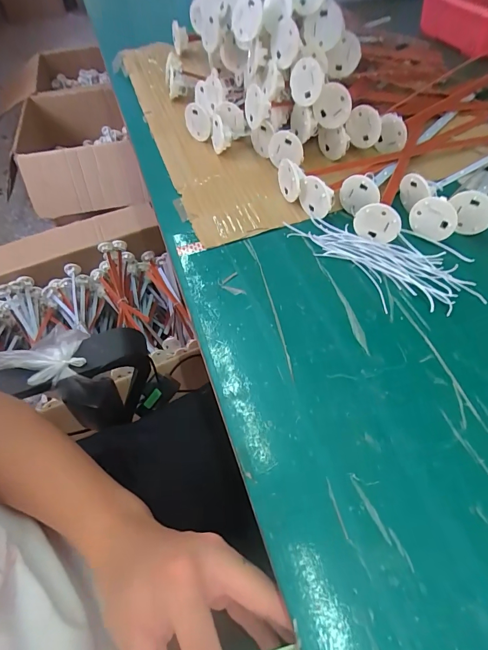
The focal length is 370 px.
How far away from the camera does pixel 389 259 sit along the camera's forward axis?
323 millimetres

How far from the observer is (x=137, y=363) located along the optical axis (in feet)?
1.554

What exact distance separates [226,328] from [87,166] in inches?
41.49

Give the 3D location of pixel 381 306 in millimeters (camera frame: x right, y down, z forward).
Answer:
(111, -15, 299)

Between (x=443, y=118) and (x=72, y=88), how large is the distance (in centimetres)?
126.8

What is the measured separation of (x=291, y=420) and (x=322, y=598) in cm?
9.8

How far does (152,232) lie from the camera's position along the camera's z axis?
0.976 m

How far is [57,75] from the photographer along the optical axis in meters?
1.256

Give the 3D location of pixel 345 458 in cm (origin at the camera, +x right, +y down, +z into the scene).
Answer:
(6.5, 8.5, 23.7)

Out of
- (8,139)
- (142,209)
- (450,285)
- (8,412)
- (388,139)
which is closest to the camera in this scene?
(450,285)

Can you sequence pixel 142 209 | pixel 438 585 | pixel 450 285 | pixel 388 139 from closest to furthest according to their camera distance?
pixel 438 585, pixel 450 285, pixel 388 139, pixel 142 209

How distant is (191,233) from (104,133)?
4.052 ft

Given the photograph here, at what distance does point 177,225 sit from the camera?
359 mm

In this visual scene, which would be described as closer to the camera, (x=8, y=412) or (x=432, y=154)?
(x=8, y=412)

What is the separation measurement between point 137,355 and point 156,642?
303mm

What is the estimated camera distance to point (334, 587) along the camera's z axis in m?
0.201

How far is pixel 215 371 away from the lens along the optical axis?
27.4 cm

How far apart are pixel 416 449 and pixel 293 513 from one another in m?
0.088

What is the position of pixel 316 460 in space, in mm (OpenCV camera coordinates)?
(46, 87, 238)

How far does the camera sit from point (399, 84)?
452mm

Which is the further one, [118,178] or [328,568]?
[118,178]

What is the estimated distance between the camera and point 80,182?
3.718ft

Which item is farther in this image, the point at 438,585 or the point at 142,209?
the point at 142,209
